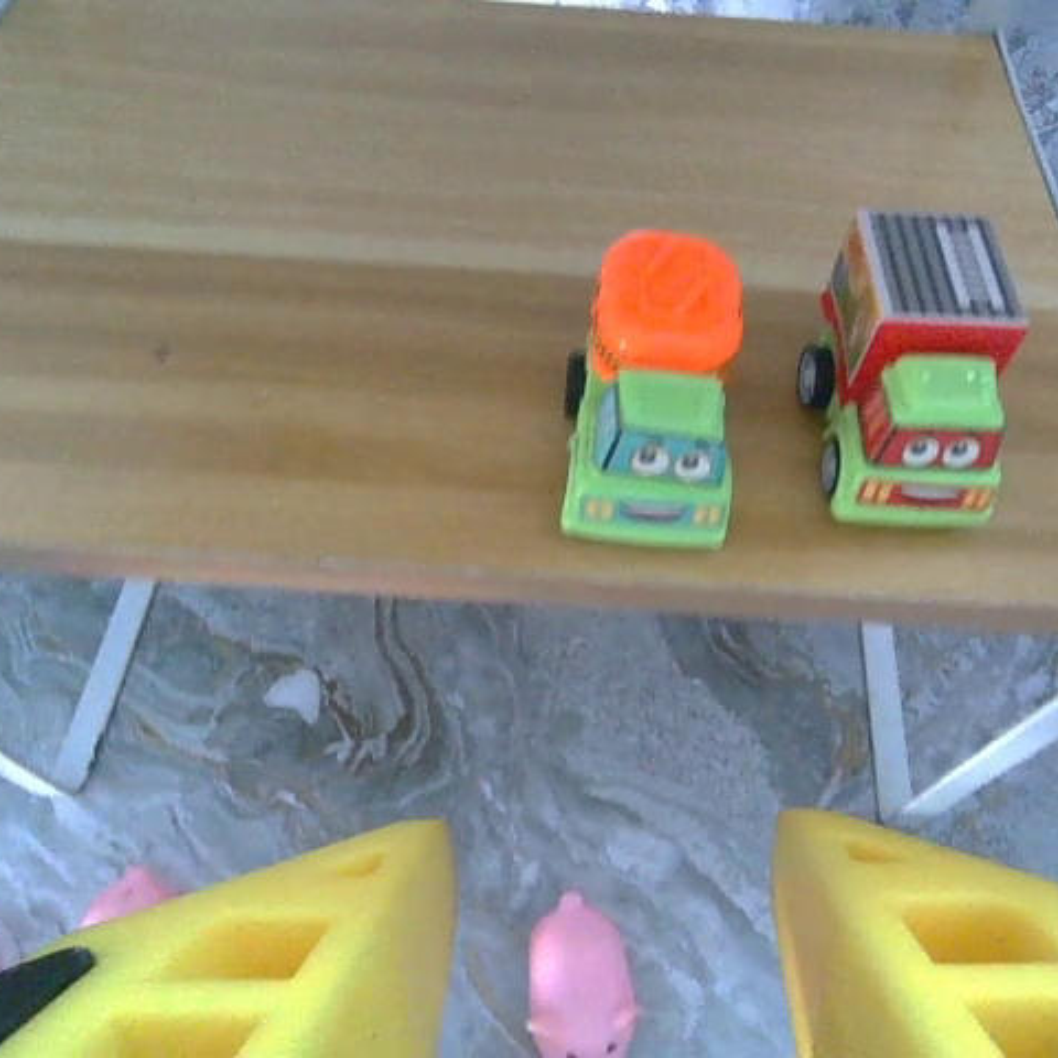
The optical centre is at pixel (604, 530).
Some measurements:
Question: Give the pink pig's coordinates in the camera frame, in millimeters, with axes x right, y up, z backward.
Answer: [-6, -128, -242]

